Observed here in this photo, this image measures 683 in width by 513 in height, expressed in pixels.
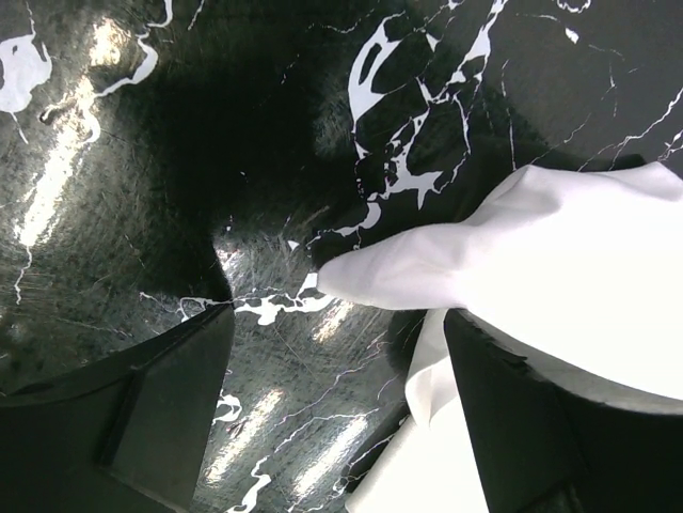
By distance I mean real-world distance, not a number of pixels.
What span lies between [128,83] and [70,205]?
4.0 centimetres

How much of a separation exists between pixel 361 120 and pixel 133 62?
0.205ft

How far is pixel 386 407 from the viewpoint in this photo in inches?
8.17

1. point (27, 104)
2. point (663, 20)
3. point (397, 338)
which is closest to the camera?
point (27, 104)

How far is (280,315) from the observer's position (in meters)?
0.16

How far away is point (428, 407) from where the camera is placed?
17.6 centimetres

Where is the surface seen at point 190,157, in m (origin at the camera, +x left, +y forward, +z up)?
(0.044, 0.119, 0.030)

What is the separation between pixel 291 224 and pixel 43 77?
7.6 cm

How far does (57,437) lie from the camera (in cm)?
6.2

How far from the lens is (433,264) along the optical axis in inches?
5.32

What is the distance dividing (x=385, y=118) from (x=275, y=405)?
131mm

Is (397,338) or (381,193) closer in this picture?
(381,193)

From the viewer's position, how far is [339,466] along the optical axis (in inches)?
8.92

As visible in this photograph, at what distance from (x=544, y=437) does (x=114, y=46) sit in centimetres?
12.9

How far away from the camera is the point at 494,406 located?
0.10 m

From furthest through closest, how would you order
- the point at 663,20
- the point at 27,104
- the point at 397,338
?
the point at 397,338
the point at 663,20
the point at 27,104

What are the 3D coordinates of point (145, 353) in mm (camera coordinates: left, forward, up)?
(46, 96, -21)

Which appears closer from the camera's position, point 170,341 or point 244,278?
point 170,341

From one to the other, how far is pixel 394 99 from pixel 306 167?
0.03 meters

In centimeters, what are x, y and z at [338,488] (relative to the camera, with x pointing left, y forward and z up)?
(0.2, 23.9, -13.2)

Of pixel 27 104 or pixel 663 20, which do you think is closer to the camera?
pixel 27 104

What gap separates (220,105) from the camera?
0.11 m

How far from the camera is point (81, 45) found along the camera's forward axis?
9.9 centimetres
